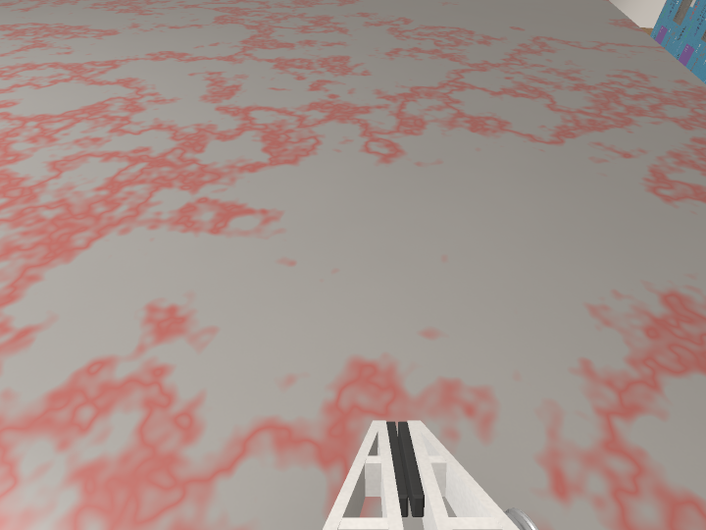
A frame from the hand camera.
[INFO] the surface at (311, 490) camera distance (centimetres): 10.8
[INFO] greater camera distance (the surface at (150, 8), the surface at (302, 284)): surface at (150, 8)
[INFO] camera-to-surface at (457, 251) distance (centimetres): 18.3
[INFO] closest to lens, the surface at (554, 151) or the surface at (603, 266): surface at (603, 266)
[INFO] depth at the surface at (671, 128) (centimetres): 29.3
